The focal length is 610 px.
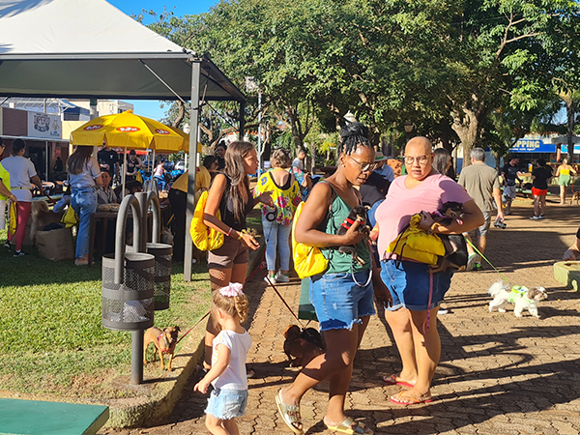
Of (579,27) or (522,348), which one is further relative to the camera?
(579,27)

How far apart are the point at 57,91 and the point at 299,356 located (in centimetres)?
1242

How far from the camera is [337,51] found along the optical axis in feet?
54.4

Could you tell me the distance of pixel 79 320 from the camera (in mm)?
6098

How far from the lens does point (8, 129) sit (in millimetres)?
29000

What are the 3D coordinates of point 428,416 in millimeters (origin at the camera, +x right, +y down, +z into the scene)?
(971, 1391, 4262)

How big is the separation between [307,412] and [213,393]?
3.67ft

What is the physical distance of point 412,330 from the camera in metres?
4.59

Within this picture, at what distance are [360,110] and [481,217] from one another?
16.3 m

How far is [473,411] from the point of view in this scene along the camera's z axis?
439 centimetres

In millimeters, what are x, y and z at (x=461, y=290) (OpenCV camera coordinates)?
(2390, 1016, 8477)

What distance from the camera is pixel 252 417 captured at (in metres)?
4.16

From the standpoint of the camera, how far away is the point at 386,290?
4.37 m

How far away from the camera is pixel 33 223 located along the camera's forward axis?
9.88 meters

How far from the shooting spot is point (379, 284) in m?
4.31

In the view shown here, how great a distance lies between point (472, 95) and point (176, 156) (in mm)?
32445

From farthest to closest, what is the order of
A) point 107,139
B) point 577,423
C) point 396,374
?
1. point 107,139
2. point 396,374
3. point 577,423

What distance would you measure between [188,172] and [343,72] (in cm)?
956

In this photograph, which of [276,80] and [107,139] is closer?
[107,139]

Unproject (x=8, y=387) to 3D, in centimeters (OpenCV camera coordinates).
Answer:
(-195, 117, 420)

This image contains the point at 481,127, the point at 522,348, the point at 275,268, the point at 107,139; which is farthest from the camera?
the point at 481,127

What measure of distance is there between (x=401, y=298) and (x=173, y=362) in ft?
6.18

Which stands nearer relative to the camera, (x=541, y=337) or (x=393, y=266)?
(x=393, y=266)
